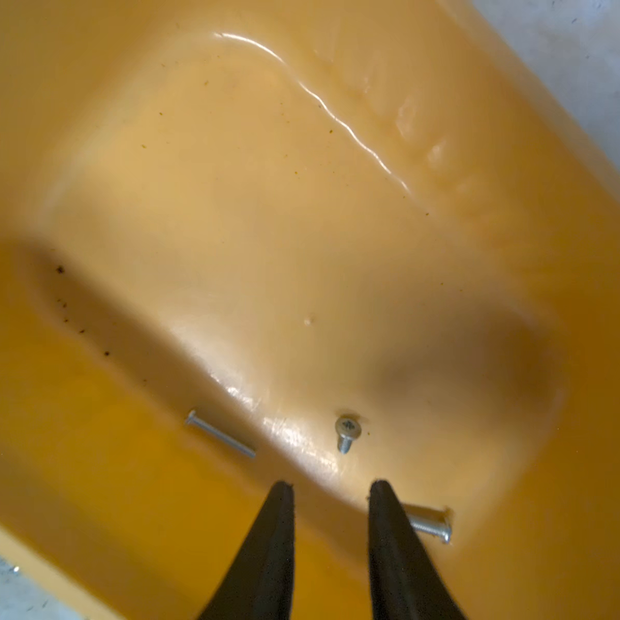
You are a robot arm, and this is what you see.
What is the remaining forward travel for the fingers to reach the screw at (346, 427)? Answer in metres. Roughly is fine. Answer in JSON.
Answer: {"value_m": 0.05}
left shift needed to align gripper with the screw at (346, 427)? Answer in JSON.
Answer: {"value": false}
